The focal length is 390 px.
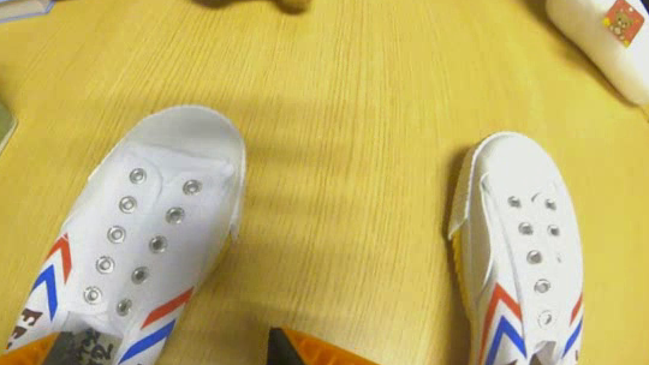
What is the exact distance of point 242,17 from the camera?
1.067 feet

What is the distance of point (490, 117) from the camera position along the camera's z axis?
293 mm

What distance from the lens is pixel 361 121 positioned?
0.894 ft

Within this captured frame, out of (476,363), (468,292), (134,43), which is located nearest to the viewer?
(476,363)

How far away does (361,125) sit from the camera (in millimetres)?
271

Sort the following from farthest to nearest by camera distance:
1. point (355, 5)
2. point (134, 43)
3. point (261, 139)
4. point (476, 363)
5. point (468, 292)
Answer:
point (355, 5) > point (134, 43) > point (261, 139) > point (468, 292) > point (476, 363)

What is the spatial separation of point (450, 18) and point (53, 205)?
1.323 ft

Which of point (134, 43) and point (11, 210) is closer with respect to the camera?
point (11, 210)

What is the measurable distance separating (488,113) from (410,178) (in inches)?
4.19

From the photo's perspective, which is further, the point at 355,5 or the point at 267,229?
the point at 355,5

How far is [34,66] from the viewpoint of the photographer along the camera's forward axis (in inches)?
10.83

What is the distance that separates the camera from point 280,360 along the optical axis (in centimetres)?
12.6

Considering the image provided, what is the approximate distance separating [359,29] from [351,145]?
144 millimetres

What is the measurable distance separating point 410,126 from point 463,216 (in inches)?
3.62

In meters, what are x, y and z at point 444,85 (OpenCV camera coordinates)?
(0.102, -0.085, 0.303)

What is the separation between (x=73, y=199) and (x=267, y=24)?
0.769 ft

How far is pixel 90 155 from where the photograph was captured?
0.767ft

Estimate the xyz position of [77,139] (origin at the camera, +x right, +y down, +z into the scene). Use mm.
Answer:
(-174, -37, 240)

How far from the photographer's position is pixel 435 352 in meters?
0.20

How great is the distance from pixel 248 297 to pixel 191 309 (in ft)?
0.10

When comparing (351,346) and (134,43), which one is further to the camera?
(134,43)

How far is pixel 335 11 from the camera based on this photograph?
1.119ft

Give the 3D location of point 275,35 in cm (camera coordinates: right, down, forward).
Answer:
(-3.3, -14.2, 31.4)
